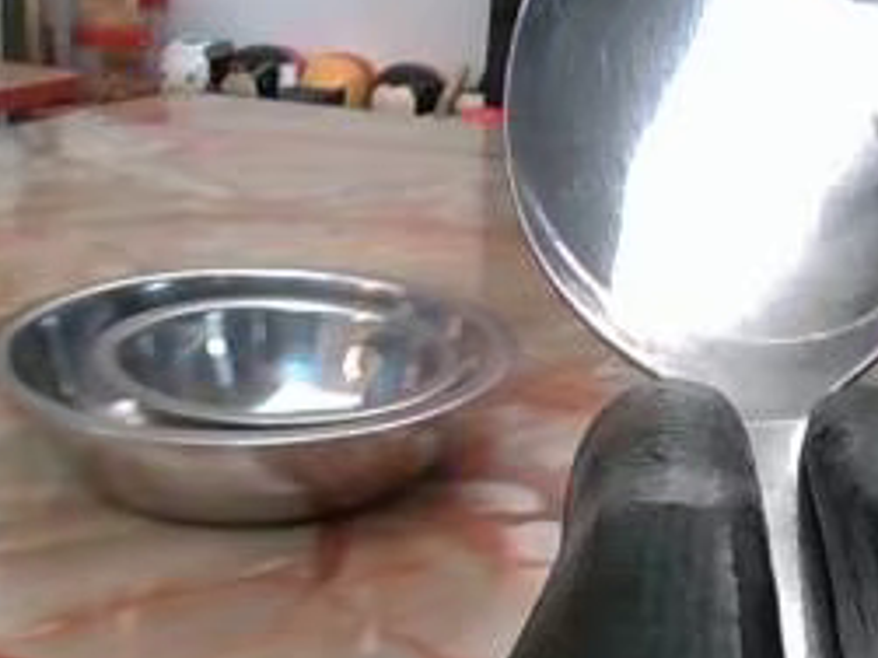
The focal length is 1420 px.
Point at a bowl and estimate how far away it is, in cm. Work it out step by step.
Location: (152, 460)
Edge pixels: (8, 397), (477, 397)
Apparent size = 477 − 8 = 469 px
Real size ≈ 14.5 cm
Depth = focal length × real size / apparent size = 1420 × 14.5 / 469 = 43.9 cm
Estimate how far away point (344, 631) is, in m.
0.406
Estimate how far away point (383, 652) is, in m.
0.395
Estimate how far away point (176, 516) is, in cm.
45.2
